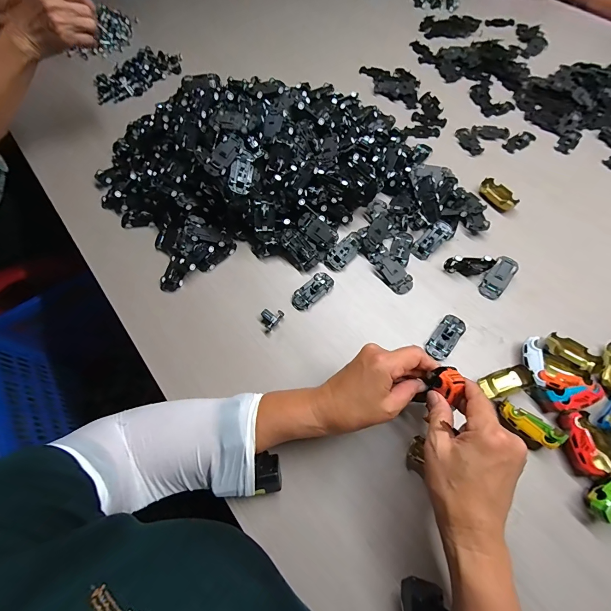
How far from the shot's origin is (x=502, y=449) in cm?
24.8

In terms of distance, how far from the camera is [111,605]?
170 millimetres

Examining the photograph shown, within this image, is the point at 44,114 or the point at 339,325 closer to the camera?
the point at 339,325

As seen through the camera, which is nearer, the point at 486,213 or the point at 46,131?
the point at 486,213

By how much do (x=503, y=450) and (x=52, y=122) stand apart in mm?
976

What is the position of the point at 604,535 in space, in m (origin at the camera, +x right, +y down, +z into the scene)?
(0.307, 0.236, 0.323)

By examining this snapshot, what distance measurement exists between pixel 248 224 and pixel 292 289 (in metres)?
0.13

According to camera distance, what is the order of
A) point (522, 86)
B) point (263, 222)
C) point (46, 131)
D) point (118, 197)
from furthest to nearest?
1. point (46, 131)
2. point (522, 86)
3. point (118, 197)
4. point (263, 222)

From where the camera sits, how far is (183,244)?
479mm

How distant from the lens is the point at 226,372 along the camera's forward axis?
421 millimetres

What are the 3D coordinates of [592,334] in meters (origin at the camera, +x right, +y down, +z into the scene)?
(0.380, 0.038, 0.417)

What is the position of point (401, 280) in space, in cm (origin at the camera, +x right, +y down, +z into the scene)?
(13.7, -3.6, 45.0)

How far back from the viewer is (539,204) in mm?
522

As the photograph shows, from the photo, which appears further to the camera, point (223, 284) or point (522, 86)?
point (522, 86)

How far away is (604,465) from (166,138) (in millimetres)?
713

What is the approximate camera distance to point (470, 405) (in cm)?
28.6

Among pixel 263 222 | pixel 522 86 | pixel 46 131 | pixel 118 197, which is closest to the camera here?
pixel 263 222

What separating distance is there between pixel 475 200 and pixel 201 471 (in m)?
0.53

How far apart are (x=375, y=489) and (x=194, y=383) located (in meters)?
0.26

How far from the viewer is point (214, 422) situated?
0.32 metres

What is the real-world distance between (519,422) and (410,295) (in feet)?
0.64

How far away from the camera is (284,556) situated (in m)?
0.32

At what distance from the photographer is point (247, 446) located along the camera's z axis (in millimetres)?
313
